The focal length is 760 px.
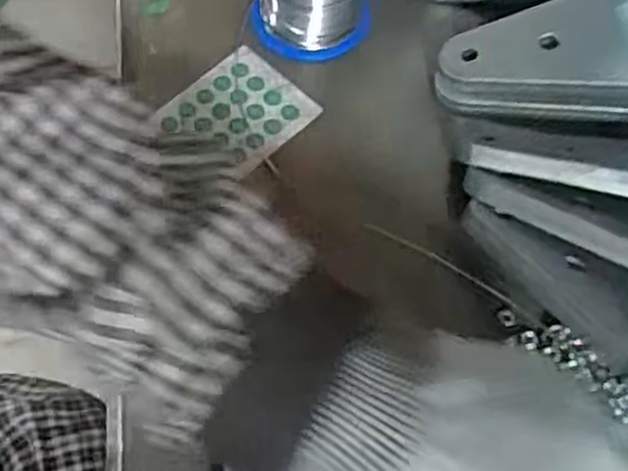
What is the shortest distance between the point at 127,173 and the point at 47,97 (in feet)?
0.137

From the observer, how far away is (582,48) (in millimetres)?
378

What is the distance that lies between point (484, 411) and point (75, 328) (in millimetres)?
119

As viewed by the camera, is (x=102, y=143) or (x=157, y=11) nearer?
(x=102, y=143)

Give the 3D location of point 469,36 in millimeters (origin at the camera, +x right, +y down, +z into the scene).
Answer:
(77, -103, 398)

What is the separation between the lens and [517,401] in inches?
9.14

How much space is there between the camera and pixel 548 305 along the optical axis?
1.179 feet

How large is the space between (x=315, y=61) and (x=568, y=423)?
0.250 metres

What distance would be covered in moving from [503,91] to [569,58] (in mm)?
32

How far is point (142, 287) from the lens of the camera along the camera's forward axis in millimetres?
220

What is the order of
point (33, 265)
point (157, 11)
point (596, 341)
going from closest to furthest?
point (33, 265), point (596, 341), point (157, 11)

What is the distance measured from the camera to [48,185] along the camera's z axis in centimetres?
24.8

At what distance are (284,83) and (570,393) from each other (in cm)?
23.0

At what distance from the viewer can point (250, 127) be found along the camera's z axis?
1.306 ft

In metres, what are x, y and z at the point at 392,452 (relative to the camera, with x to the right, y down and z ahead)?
(0.019, 0.058, 0.222)

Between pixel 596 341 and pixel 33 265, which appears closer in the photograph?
pixel 33 265

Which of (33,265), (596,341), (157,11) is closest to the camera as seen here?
(33,265)

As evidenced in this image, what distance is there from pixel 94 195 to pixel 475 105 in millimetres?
225

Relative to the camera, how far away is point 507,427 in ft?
0.743

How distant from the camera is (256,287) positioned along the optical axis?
233mm

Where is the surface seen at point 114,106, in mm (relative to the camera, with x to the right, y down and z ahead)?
(-74, -48, 270)

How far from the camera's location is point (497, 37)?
0.394m
